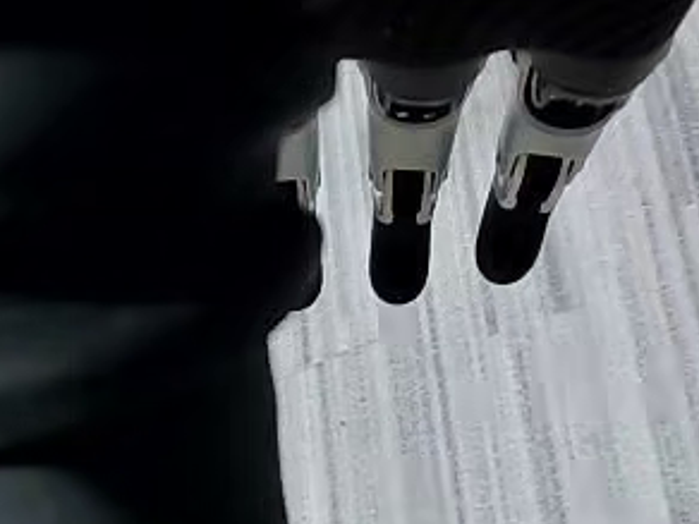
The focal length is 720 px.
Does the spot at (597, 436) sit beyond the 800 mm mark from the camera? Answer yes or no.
no

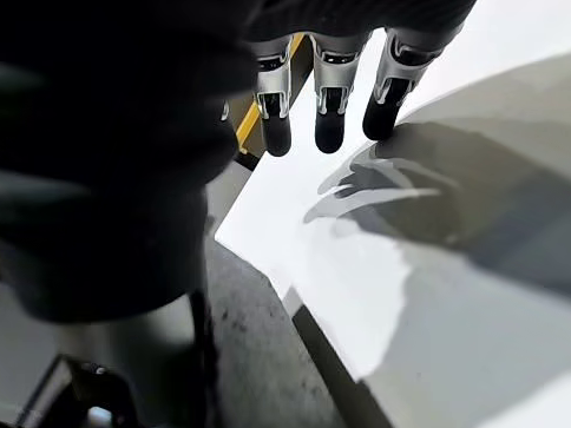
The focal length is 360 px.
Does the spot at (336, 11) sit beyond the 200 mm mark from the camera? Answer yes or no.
no

